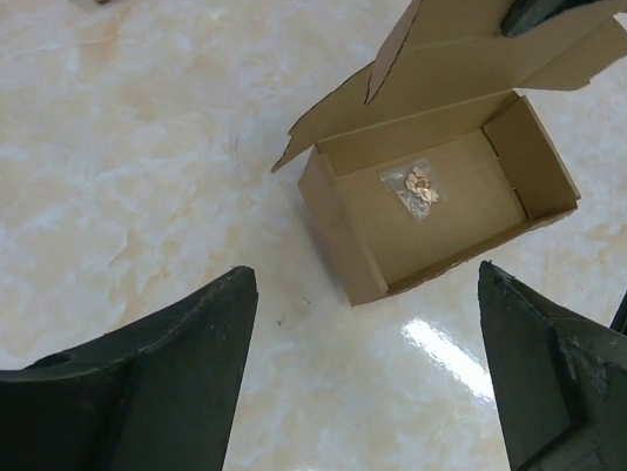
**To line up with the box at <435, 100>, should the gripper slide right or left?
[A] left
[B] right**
[B] right

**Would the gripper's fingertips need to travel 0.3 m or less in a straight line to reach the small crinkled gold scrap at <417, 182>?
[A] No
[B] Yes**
[B] Yes

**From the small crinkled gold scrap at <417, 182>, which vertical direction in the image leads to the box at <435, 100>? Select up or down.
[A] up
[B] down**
[A] up

